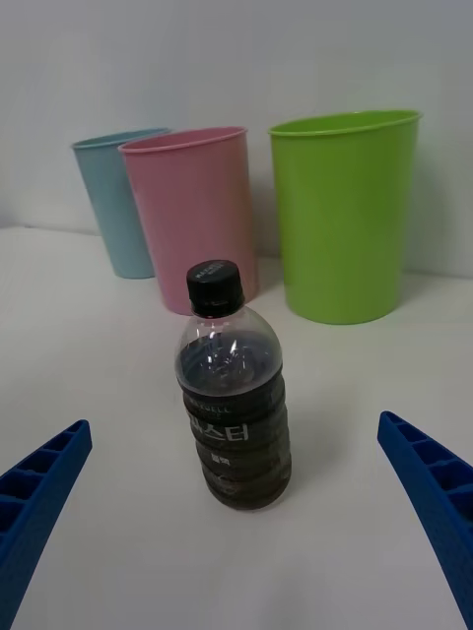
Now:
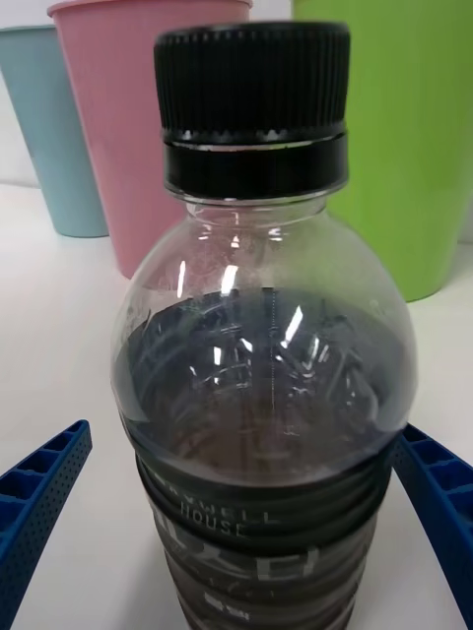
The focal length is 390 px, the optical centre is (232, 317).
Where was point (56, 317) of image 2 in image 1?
[125, 339]
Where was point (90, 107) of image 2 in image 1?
[144, 204]
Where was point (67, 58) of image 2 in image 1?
[130, 176]
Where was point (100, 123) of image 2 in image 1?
[151, 214]
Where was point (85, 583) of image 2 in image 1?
[158, 474]
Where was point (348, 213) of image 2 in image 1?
[313, 264]
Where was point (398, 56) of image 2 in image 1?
[329, 176]
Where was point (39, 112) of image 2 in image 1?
[106, 195]
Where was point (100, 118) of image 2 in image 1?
[151, 211]
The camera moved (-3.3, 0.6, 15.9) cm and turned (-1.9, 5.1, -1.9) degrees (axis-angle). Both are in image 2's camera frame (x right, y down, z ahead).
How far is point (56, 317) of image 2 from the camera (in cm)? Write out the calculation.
Same point in image 1: (125, 339)
Lens distortion: small
With the camera's turn undone = (125, 339) rotated by (1.9, -5.1, 1.9) degrees = (86, 322)
Parallax in x = 86 - 56 = 30 px
Pixels from centre = 86 - 232 = -146 px
Depth = (focal length * move right - pixels from centre * move ahead) / parallax = (390 * (-3.3) - (-146) * 15.9) / 30 = (-1287 - (-2321.4)) / 30 = 1034.4 / 30 = 34.5 cm
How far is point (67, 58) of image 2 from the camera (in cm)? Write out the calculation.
Same point in image 1: (130, 176)
Lens distortion: too large to triangulate
Depth by eye ≈ 29.3 cm
